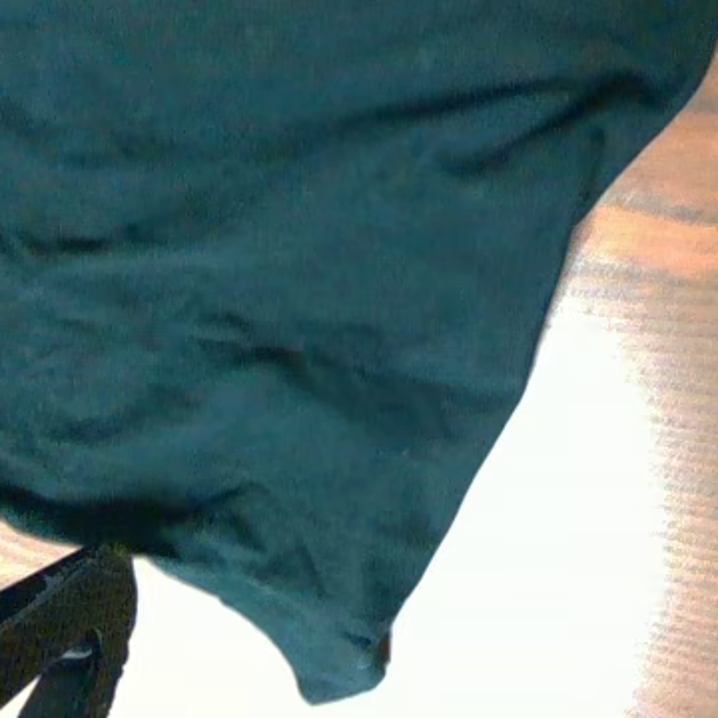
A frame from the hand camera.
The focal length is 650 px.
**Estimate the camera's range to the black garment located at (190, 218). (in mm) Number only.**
226

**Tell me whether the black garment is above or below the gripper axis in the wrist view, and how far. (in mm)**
21 up

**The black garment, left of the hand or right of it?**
left

